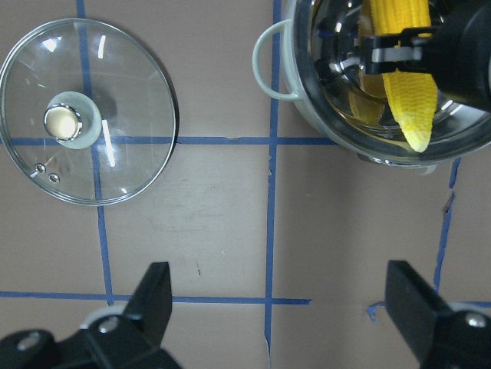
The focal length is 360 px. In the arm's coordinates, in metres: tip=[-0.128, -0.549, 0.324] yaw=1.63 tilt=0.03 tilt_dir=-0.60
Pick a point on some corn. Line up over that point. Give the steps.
Corn: at (411, 92)
Spot straight below the gripper: (271, 155)
Gap right in the picture ~ 0.118 m
Gap up in the picture ~ 0.077 m
Picture right, in the arm's axes = (cos(yaw), sin(yaw)) = (cos(1.63), sin(1.63)) = (-0.059, 0.998)
Picture up, in the arm's axes = (-sin(yaw), cos(yaw)) = (-0.998, -0.059)
Move = gap right * picture right + gap up * picture up = 0.118 * (-0.059, 0.998) + 0.077 * (-0.998, -0.059) = (-0.084, 0.113) m
Target = tip + move = (-0.128, -0.549) + (-0.084, 0.113) = (-0.212, -0.436) m
Length of the move = sqrt((-0.084)**2 + 0.113**2) = 0.141 m
Lined up to begin with (within 0.02 m)? 0.141 >= 0.02, so no
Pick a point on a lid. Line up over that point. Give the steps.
Lid: at (89, 123)
Spot straight below the gripper: (271, 155)
Gap right in the picture ~ -0.218 m
Gap up in the picture ~ 0.048 m
Picture right, in the arm's axes = (cos(yaw), sin(yaw)) = (cos(1.63), sin(1.63)) = (-0.059, 0.998)
Picture up, in the arm's axes = (-sin(yaw), cos(yaw)) = (-0.998, -0.059)
Move = gap right * picture right + gap up * picture up = -0.218 * (-0.059, 0.998) + 0.048 * (-0.998, -0.059) = (-0.035, -0.220) m
Target = tip + move = (-0.128, -0.549) + (-0.035, -0.220) = (-0.163, -0.769) m
Length of the move = sqrt((-0.035)**2 + (-0.220)**2) = 0.223 m
Lined up to begin with (within 0.02 m)? 0.223 >= 0.02, so no
